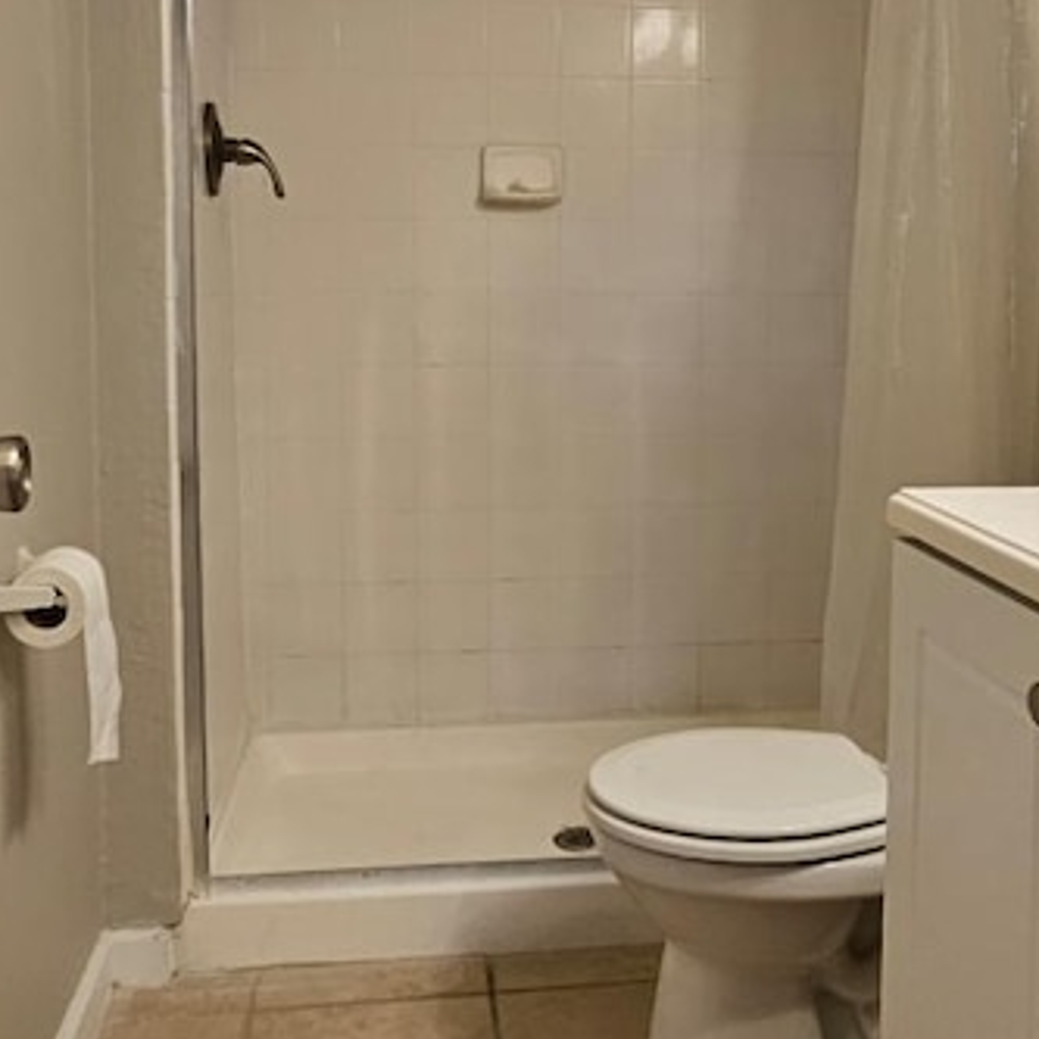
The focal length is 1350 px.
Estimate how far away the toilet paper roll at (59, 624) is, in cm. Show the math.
Edge pixels: (58, 545), (98, 766)
Real size ≈ 23.3 cm
Size in the image = sqrt((98 - 58)^2 + (766 - 545)^2) = 225 px
Distance from the camera = focal length * real size / size in the image = 1350 * 23.3 / 225 = 139.8 cm
